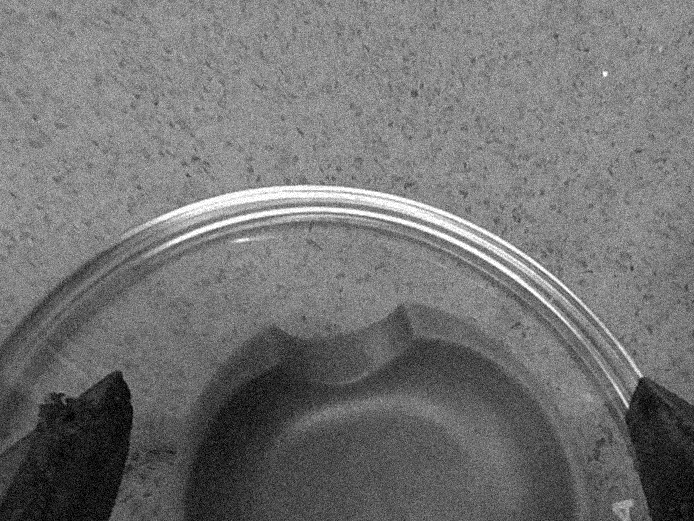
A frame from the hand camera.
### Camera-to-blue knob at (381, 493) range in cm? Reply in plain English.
Looks like 9 cm.

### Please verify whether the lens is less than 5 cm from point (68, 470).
Nope.

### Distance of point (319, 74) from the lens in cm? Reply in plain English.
Looks like 20 cm.

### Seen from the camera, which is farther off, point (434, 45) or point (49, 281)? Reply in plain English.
Point (434, 45), I'd say.

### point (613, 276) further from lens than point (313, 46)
Nope.

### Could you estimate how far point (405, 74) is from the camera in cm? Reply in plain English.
I'd estimate 20 cm.

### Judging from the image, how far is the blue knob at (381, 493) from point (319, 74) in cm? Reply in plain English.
My estimate is 15 cm.

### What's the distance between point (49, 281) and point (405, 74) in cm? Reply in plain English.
About 13 cm apart.

